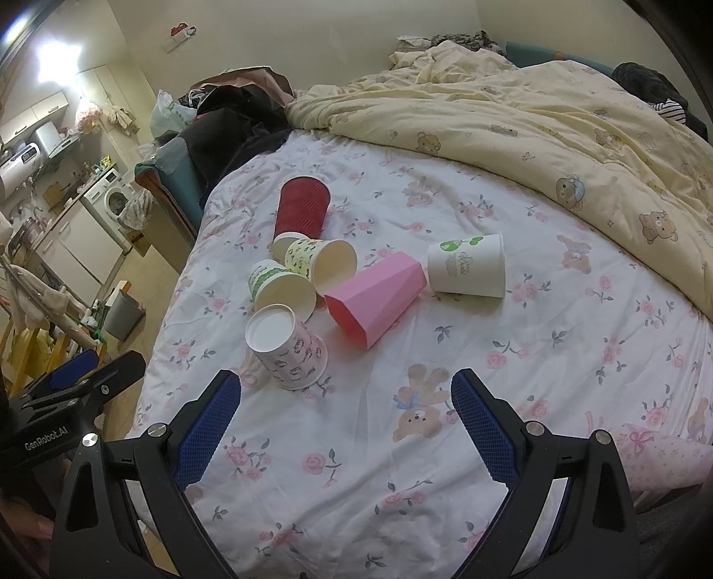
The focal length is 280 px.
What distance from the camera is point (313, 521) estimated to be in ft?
0.561

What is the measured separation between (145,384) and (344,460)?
303 mm

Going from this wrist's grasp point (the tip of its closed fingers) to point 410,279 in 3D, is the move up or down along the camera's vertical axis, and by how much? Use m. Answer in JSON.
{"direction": "up", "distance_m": 0.053}

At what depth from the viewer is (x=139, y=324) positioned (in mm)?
1268

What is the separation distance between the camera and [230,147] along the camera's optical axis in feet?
2.594

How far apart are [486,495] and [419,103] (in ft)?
2.230

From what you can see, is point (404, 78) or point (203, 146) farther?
point (404, 78)

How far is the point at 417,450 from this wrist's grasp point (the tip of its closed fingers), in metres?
0.128

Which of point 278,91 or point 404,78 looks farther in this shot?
point 278,91

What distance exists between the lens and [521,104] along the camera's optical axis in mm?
459

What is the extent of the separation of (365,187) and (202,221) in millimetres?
393

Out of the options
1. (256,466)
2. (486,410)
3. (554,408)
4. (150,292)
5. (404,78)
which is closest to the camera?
(486,410)

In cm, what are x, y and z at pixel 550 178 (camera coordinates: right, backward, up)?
(29.9, -29.1, 17.3)

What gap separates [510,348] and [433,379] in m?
0.085

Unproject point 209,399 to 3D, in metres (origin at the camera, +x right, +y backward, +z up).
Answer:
(-0.051, -0.088, -0.038)

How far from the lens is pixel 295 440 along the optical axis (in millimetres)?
238

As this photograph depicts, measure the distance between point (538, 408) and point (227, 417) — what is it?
0.772 ft

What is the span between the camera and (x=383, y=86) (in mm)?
868

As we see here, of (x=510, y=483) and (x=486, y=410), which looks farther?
(x=486, y=410)

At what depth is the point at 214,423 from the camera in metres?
0.087

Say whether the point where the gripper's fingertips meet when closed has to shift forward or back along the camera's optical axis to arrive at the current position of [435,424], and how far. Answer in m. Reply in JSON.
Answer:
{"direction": "forward", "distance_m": 0.079}

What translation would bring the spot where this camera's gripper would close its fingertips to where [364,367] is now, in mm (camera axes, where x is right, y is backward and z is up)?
(18, -143, -35)

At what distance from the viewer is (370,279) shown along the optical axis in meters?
0.270

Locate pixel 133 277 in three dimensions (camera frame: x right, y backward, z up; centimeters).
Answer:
(-167.8, -169.8, 15.3)

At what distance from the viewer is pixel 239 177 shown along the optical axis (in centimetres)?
65.5

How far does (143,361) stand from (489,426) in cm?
19.0

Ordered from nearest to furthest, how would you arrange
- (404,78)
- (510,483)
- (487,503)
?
(510,483), (487,503), (404,78)
